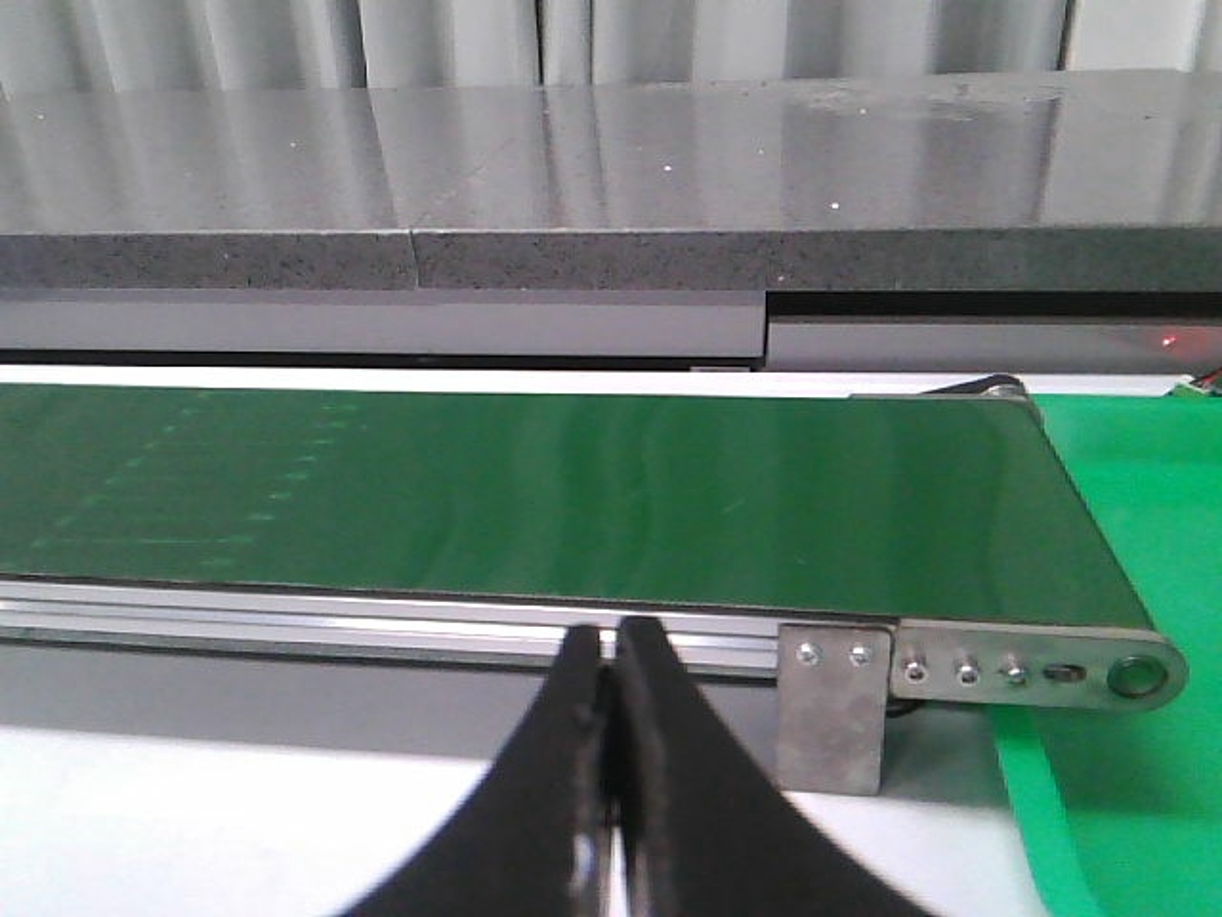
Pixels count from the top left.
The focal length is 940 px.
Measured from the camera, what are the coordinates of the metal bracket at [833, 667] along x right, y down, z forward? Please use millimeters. (71, 72, 294)
